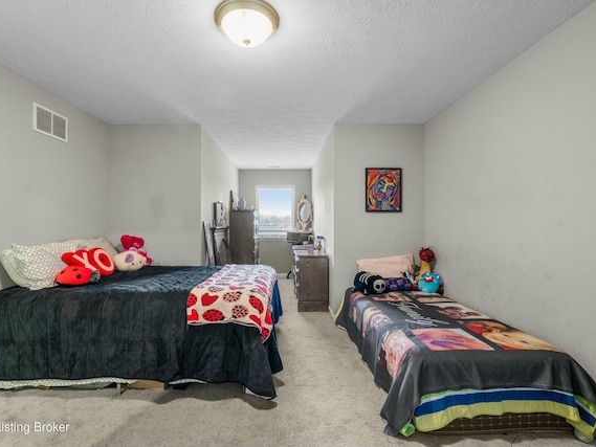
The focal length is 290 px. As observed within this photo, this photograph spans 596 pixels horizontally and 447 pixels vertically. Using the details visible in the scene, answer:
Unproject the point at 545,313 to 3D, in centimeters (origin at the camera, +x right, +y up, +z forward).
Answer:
(176, -64, 217)

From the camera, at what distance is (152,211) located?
12.8 feet

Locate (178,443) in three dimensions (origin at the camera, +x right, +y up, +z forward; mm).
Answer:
(-709, -1301, 1719)

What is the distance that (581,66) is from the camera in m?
1.90

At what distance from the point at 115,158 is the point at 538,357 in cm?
474

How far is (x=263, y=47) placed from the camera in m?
2.16

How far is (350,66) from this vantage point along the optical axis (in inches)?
97.0

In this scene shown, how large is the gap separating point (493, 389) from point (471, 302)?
1.28 metres

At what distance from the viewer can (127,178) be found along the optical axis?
3.88 meters

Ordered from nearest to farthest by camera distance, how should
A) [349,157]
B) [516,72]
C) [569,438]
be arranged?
1. [569,438]
2. [516,72]
3. [349,157]

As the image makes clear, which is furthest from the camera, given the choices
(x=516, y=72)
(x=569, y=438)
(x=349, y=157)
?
(x=349, y=157)

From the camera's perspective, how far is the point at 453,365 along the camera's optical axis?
6.02 ft

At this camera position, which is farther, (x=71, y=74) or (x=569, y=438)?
(x=71, y=74)

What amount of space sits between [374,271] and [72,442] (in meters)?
3.09

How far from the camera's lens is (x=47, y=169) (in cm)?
283

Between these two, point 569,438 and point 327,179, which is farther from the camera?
point 327,179

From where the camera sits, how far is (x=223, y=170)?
17.6ft

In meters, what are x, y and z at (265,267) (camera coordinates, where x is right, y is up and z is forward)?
(-0.39, -0.52, 3.47)

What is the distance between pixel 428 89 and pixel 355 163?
1233mm

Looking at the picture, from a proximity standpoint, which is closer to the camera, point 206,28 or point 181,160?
point 206,28

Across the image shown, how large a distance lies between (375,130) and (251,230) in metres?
2.90

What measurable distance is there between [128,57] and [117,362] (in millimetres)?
2365

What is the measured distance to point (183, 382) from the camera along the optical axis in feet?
7.40
